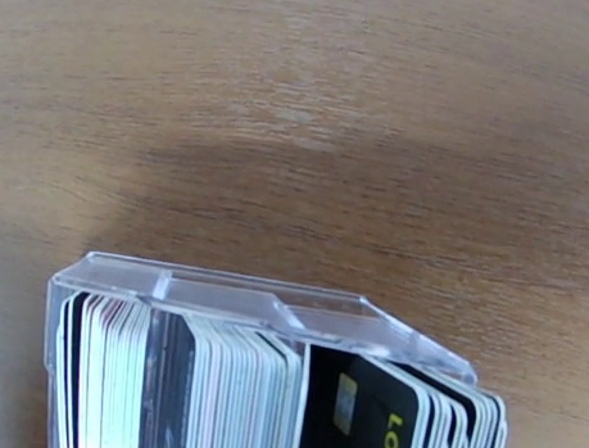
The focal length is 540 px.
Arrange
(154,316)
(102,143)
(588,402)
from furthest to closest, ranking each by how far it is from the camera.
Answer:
(102,143), (588,402), (154,316)

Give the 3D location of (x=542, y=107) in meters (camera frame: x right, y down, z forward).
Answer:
(0.074, -0.037, 0.148)

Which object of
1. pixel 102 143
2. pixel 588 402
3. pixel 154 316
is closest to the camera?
pixel 154 316

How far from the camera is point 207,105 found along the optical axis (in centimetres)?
16.5

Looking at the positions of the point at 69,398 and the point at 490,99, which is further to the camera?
the point at 490,99

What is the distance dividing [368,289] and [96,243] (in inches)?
3.52

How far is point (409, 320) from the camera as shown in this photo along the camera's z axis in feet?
0.500

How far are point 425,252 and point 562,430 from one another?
0.238 feet

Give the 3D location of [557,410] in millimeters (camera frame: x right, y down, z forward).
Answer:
(82, 56, 145)

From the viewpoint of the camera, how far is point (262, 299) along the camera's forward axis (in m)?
0.145

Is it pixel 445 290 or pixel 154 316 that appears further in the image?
pixel 445 290

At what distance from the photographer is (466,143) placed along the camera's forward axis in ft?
0.498

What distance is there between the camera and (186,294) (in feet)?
0.405

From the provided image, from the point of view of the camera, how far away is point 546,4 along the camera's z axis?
0.148m

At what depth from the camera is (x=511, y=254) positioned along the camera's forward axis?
14.9 centimetres

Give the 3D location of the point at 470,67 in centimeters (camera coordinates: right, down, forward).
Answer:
(5.2, -4.8, 15.2)

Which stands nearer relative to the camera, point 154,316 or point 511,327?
point 154,316

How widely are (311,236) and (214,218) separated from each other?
0.098ft

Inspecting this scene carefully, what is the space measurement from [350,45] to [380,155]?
36 mm

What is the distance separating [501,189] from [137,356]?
0.109 meters

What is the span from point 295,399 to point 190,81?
0.111 metres

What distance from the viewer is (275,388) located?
0.094m

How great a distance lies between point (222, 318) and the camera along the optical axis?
0.105 m
